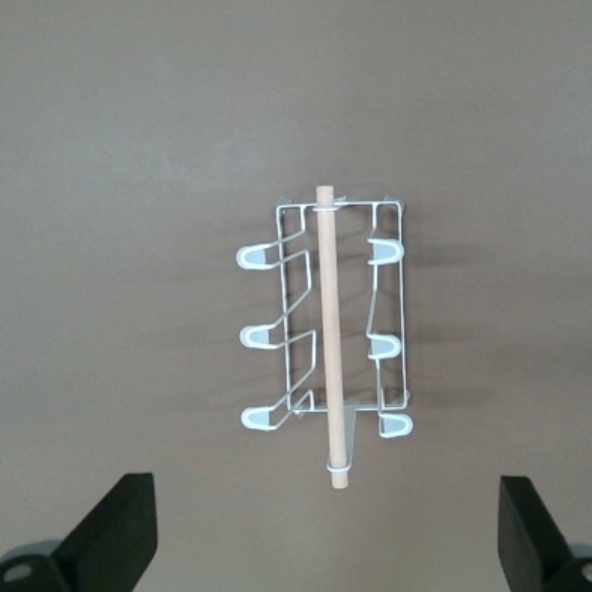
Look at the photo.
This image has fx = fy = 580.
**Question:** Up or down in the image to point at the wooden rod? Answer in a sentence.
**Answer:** From the wrist cam's viewpoint, getting the tool on the wooden rod means going up.

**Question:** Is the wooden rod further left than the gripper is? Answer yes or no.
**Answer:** yes

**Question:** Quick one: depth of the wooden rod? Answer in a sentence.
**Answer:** Looking through the camera, the wooden rod is about 44.9 centimetres away.

